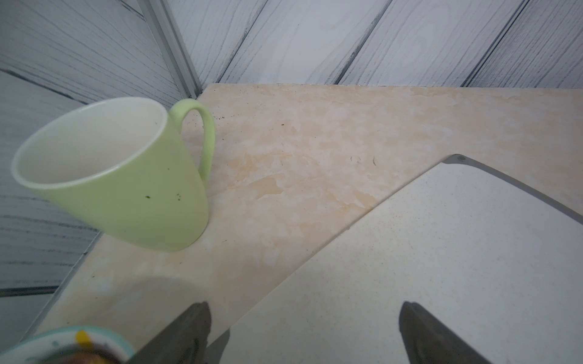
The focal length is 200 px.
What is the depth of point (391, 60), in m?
0.344
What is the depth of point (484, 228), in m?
0.184
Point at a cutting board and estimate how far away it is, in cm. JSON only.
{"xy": [442, 267], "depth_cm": 16.4}
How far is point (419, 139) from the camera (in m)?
0.258
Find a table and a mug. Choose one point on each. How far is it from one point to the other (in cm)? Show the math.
Table: pixel (299, 141), depth ≈ 25.9 cm
Mug: pixel (135, 205), depth ≈ 11.7 cm
Offset in the image plane ≈ 11.7 cm
Depth offset = 25.9 − 11.7 = 14.2 cm
Distance = √(offset in the image plane² + depth offset²) = √(11.7² + 14.2²) = 18.4 cm
